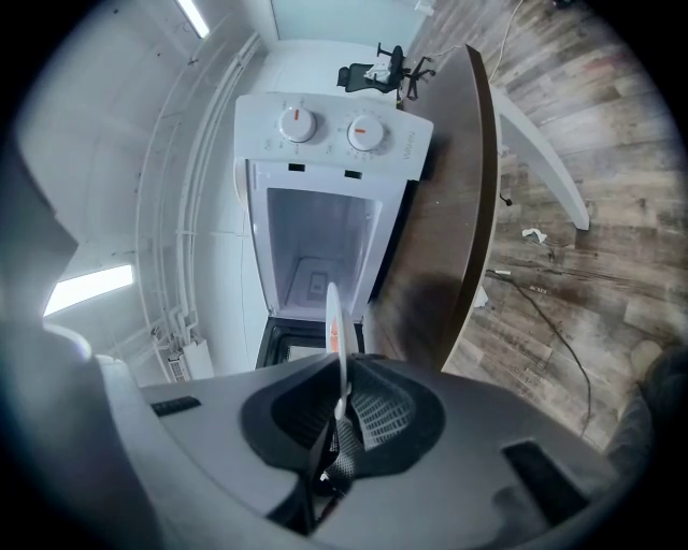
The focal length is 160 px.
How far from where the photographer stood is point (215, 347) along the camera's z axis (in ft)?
7.842

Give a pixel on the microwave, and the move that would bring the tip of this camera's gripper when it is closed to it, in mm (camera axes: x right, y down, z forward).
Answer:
(324,140), offset (-17, -202, 48)

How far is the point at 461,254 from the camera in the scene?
13.5 centimetres

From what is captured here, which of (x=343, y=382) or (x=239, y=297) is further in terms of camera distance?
(x=239, y=297)

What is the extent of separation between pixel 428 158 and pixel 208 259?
297.2 centimetres

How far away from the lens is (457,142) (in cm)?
12.9

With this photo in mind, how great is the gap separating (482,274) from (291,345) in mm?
371

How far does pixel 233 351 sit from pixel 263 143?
11.267 feet

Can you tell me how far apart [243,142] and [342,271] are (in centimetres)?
46.0

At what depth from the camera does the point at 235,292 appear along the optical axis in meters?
2.264

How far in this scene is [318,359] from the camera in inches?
3.73

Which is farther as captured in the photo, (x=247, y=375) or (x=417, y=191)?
(x=417, y=191)

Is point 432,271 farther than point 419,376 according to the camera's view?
Yes

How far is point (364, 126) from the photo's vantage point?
0.135 m

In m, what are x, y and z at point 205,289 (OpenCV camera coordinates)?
(-2.291, 0.303, 2.177)

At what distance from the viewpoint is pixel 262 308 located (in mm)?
2365

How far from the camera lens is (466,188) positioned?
127 mm

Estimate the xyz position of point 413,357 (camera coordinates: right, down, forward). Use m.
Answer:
(0.090, 0.114, 0.191)
